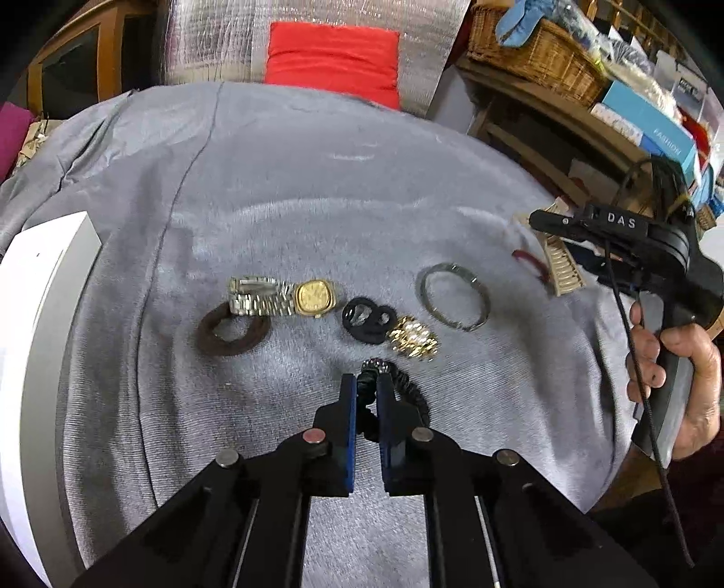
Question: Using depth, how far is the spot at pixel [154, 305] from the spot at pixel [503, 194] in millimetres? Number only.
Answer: 482

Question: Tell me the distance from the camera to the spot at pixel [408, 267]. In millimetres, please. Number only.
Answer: 223

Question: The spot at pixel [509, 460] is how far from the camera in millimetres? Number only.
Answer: 62

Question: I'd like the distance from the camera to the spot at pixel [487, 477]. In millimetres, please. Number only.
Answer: 61

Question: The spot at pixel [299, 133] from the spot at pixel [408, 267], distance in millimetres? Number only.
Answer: 325

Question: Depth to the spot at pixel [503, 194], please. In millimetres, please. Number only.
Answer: 384

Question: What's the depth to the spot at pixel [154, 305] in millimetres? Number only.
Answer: 158

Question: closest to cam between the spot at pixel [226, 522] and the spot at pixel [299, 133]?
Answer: spot at pixel [226, 522]

